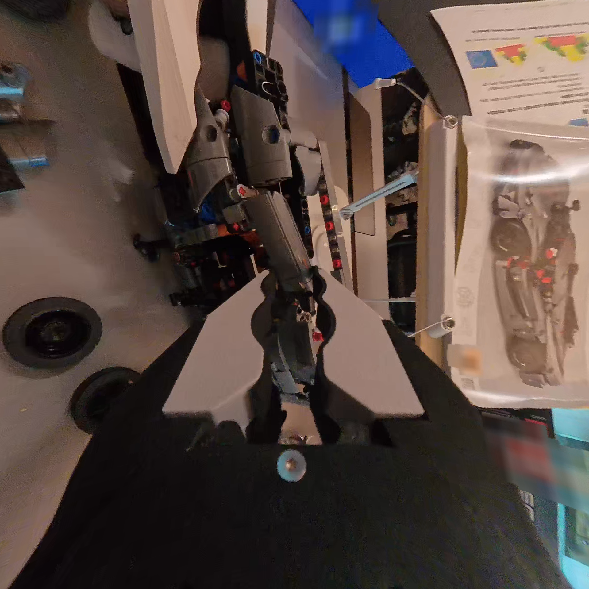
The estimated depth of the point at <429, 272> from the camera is 0.241 m.
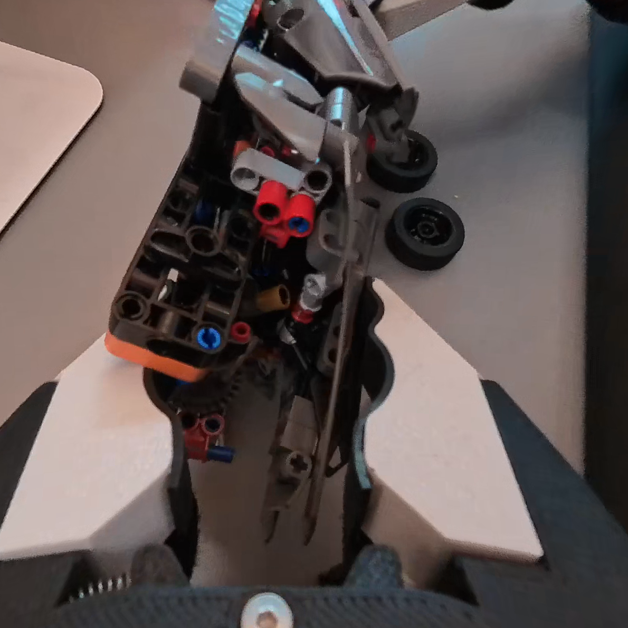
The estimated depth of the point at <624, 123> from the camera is 0.322 m.
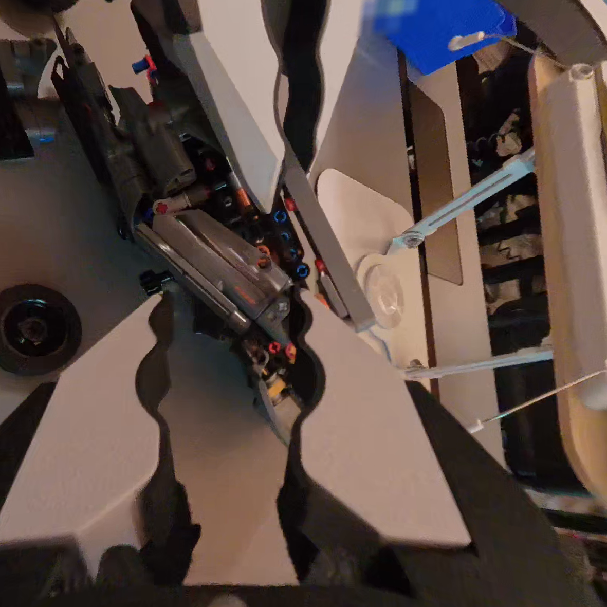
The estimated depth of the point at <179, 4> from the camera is 0.100 m.
